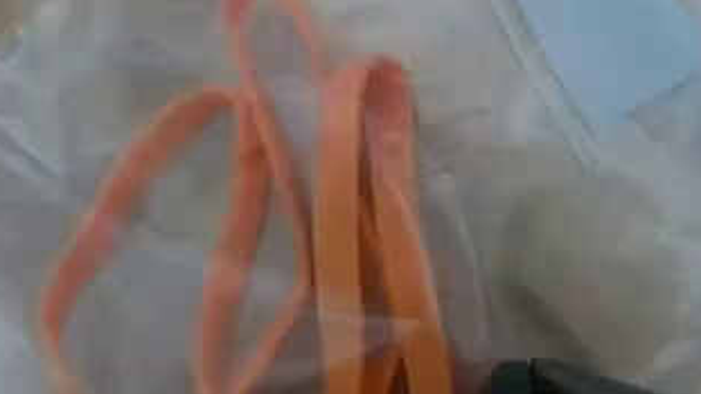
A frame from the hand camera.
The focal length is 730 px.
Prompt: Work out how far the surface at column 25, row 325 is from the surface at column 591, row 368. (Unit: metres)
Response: 0.087 m

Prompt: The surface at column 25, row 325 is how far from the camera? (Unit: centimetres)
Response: 12.1 cm

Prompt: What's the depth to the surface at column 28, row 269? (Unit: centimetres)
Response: 12.1 cm

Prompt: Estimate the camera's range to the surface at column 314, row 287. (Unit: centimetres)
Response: 11.0 cm

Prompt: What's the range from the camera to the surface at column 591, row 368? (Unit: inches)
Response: 4.0 in

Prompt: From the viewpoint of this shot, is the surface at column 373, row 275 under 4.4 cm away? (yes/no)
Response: no

